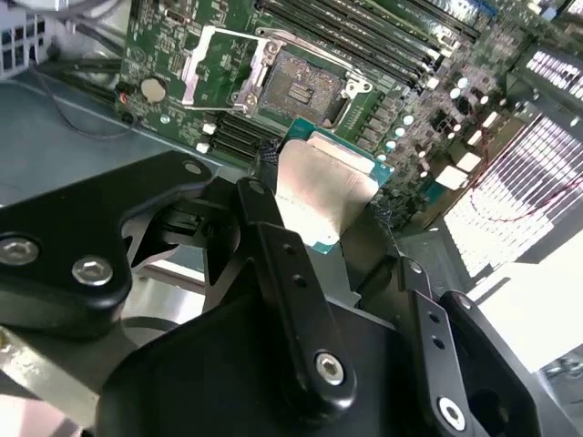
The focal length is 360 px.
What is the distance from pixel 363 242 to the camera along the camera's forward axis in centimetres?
14.3

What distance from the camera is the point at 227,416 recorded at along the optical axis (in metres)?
0.054

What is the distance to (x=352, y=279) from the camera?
138 mm

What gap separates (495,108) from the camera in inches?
11.65

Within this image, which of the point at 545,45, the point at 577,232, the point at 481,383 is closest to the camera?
the point at 481,383

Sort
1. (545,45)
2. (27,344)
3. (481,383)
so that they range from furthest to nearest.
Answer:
(545,45), (481,383), (27,344)

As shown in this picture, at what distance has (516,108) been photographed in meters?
0.281

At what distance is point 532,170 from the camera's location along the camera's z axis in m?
0.256

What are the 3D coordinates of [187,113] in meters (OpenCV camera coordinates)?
(-0.091, -0.092, 0.319)

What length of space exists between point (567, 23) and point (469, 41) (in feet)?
0.217

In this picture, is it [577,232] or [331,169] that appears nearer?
[331,169]

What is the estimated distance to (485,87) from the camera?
0.961 ft

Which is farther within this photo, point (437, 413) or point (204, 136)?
point (204, 136)

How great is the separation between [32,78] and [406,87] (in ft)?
1.031

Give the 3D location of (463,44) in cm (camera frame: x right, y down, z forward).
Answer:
(13.2, -13.2, 27.4)

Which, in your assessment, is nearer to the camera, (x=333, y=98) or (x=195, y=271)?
(x=195, y=271)

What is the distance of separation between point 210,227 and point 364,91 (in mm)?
236

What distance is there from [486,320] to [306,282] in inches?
2.50

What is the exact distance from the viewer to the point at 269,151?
0.456ft

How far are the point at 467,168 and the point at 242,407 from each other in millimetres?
306

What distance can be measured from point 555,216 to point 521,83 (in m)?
0.116

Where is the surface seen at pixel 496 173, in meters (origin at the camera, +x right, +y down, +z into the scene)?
(0.165, -0.035, 0.288)

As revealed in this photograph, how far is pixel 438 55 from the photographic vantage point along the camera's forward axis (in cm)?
27.6
